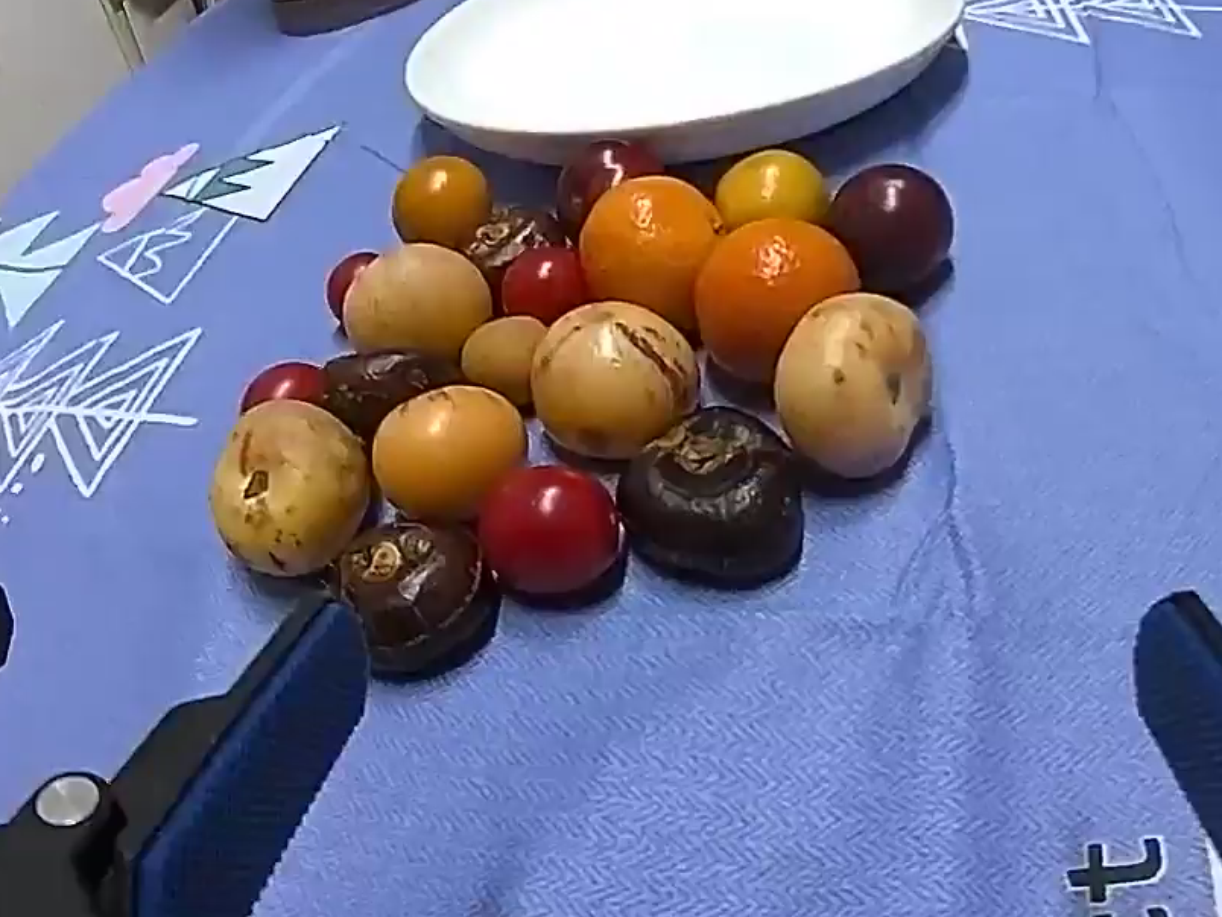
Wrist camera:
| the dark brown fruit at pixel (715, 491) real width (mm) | 43 |
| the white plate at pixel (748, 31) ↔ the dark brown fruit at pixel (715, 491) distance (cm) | 30 |
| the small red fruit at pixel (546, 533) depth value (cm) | 21 |
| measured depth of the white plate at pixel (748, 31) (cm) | 45 |
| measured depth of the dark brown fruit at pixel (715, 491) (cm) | 21 |
